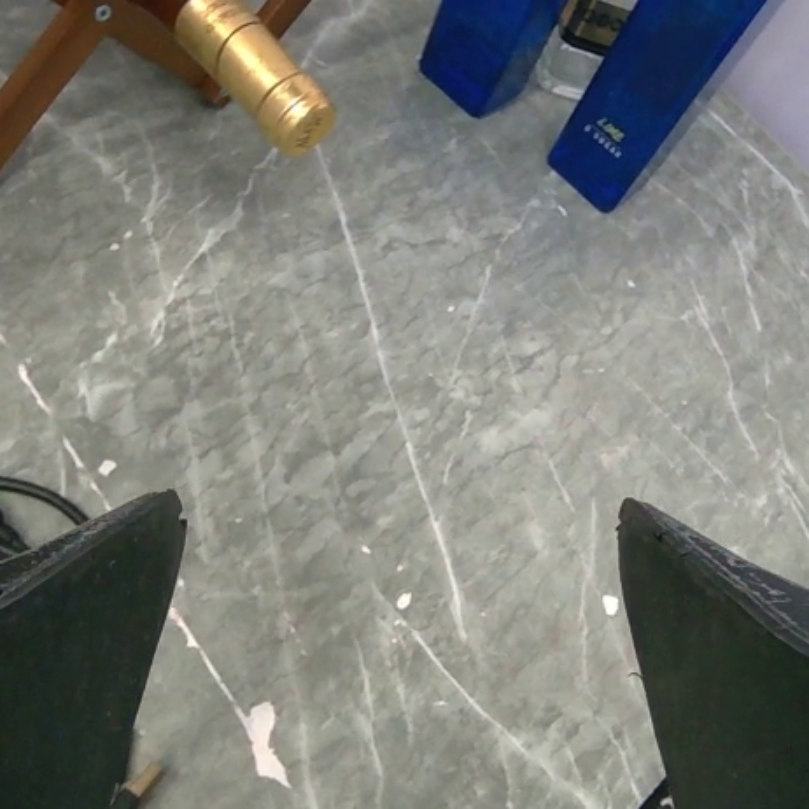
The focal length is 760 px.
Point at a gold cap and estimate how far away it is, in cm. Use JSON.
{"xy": [256, 74], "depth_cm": 27.9}
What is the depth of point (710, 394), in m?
0.47
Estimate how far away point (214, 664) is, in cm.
30.3
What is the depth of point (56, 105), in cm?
41.0
